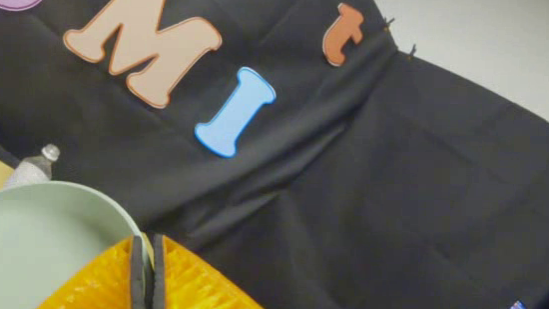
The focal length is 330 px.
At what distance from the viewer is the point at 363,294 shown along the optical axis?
1.073 metres

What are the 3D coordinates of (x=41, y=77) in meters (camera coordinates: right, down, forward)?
(-0.550, -0.206, 0.617)

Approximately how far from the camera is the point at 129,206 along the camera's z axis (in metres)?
0.902

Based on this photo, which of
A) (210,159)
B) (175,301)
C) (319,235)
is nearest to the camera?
(175,301)

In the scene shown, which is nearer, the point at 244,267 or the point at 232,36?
the point at 232,36

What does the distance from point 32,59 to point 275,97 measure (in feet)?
2.536

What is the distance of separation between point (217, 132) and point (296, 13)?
21.47 inches

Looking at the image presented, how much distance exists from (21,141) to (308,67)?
992 mm

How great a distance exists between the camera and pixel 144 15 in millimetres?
719

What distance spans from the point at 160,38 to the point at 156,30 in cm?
2.7

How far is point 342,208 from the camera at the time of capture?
4.110 ft

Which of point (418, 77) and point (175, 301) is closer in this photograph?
point (175, 301)

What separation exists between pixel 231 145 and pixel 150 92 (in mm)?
346

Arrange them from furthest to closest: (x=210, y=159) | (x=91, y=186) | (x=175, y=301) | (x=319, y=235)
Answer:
(x=319, y=235)
(x=210, y=159)
(x=91, y=186)
(x=175, y=301)

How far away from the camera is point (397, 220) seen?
1175 mm

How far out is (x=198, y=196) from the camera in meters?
1.031

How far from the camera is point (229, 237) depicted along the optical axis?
1248mm

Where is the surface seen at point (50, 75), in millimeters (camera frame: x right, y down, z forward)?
(-532, -214, 630)

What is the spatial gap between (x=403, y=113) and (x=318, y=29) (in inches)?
22.10

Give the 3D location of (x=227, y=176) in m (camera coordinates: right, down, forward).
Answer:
(-0.152, 0.083, 1.068)

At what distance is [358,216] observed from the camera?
1.223 metres

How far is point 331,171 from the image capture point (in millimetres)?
1327
